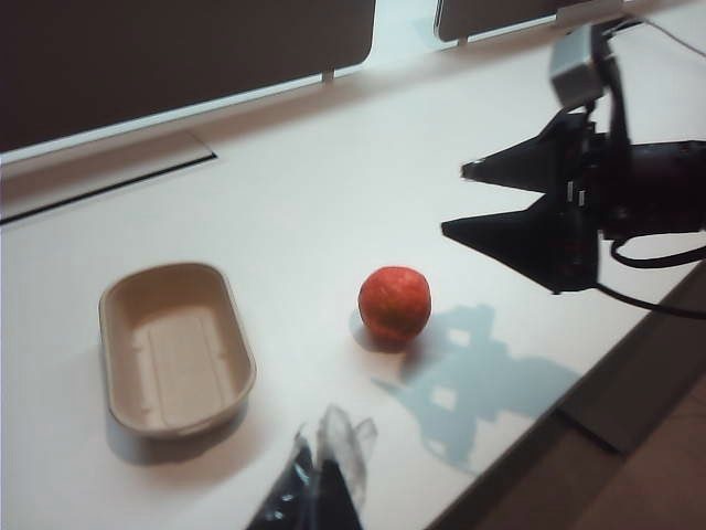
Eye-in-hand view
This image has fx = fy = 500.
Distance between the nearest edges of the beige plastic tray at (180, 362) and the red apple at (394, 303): 109 mm
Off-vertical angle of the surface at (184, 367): 89°
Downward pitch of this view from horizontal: 42°
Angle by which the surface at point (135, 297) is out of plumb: 18°
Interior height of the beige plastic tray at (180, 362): 48 mm
